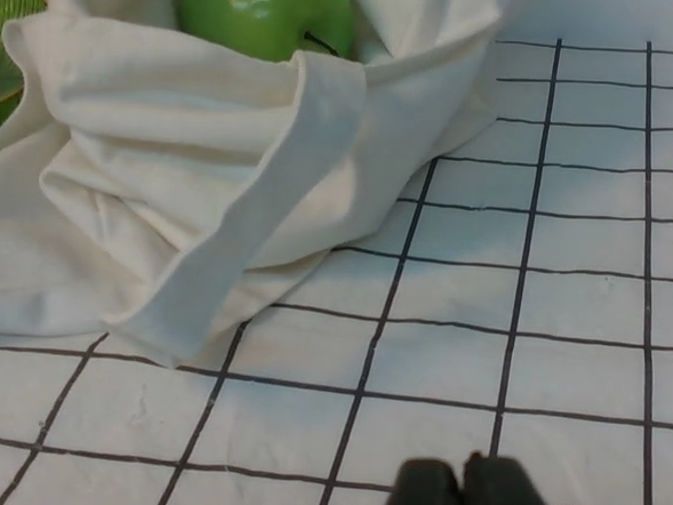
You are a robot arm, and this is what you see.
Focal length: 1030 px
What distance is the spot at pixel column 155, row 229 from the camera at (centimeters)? 38.1 centimeters.
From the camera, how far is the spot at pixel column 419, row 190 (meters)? 0.436 meters.
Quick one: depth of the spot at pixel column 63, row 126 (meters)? 0.390 meters.
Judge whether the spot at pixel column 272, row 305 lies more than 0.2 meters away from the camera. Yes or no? Yes.
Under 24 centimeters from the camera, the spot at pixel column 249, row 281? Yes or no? No.
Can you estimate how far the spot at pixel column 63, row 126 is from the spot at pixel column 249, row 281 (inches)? 3.5 inches.
